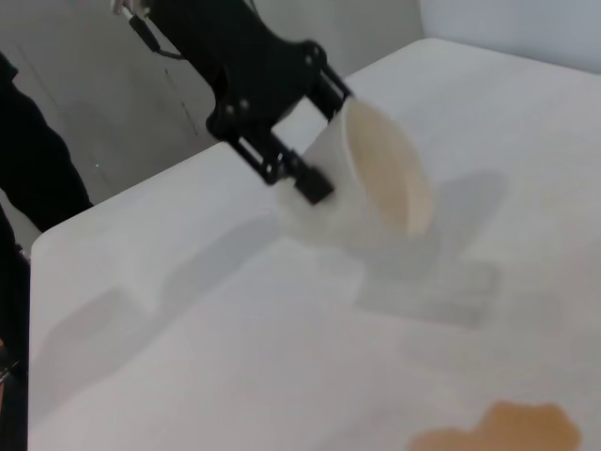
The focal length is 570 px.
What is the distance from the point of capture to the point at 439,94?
2.178ft

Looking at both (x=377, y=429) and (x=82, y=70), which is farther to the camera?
(x=82, y=70)

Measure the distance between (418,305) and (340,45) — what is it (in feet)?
3.627

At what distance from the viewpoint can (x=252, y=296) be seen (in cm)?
47.0

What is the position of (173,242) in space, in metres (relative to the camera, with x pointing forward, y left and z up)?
(0.583, 0.137, -0.016)

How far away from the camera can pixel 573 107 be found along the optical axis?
0.549m

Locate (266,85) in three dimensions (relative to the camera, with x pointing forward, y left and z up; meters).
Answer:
(0.331, 0.024, 0.082)

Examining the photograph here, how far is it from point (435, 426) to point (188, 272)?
28.5 cm

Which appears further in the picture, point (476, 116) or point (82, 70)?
point (82, 70)

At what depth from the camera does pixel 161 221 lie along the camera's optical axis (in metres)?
0.630

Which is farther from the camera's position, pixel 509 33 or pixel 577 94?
pixel 509 33

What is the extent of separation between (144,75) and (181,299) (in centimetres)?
132.4

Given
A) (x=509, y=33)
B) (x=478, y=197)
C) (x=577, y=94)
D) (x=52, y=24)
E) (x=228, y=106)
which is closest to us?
(x=228, y=106)

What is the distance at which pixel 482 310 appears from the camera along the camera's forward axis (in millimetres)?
381

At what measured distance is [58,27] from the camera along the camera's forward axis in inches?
62.36

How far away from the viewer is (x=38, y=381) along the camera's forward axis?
47.1cm

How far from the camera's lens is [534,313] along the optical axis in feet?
1.199

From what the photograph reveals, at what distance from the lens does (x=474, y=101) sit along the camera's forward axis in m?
0.624

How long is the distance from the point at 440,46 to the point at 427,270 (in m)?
0.460

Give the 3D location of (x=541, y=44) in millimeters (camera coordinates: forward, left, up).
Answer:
(645, -263, 205)

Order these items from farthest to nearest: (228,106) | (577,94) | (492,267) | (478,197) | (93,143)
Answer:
(93,143), (577,94), (478,197), (492,267), (228,106)

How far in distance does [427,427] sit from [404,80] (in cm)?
50.8

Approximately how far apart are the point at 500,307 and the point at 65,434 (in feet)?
1.041
